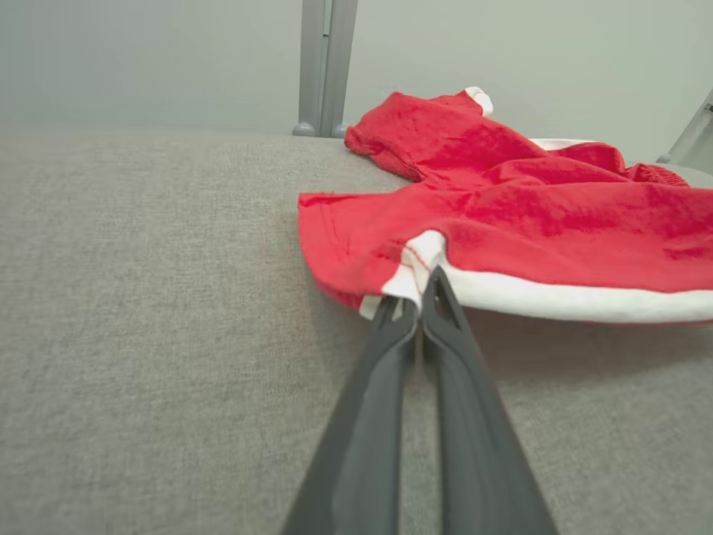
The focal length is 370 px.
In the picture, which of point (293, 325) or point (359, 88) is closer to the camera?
point (293, 325)

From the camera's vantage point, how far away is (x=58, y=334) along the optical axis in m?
0.149

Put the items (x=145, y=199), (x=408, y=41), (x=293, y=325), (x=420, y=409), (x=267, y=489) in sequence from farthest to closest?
1. (x=408, y=41)
2. (x=145, y=199)
3. (x=293, y=325)
4. (x=420, y=409)
5. (x=267, y=489)

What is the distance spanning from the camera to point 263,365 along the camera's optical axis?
0.149 metres

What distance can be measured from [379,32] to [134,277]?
55.0 centimetres

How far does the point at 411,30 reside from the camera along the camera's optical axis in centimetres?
55.9

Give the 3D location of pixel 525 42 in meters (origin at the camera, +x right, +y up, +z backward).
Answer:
(0.304, 0.408, -0.604)

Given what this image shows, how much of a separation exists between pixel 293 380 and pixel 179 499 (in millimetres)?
49

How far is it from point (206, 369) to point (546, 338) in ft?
0.506

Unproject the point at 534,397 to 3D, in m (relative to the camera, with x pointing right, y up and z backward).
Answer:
(0.078, -0.057, -0.151)

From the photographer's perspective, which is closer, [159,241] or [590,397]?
[590,397]

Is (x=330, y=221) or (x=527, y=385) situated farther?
(x=330, y=221)

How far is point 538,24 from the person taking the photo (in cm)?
58.4

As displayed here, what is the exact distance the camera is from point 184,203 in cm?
21.6

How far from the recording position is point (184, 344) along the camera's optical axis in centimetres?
15.2

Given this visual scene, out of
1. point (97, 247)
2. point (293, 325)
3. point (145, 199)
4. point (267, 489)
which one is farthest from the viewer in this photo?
point (145, 199)

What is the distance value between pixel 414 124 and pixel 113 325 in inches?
8.88

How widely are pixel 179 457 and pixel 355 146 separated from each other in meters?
0.243

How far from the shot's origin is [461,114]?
0.261 meters

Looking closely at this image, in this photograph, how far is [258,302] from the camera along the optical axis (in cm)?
17.0

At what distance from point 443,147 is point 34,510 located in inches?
10.70

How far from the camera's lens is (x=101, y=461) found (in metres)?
0.121

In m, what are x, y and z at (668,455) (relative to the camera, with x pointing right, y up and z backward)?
(0.134, -0.082, -0.139)
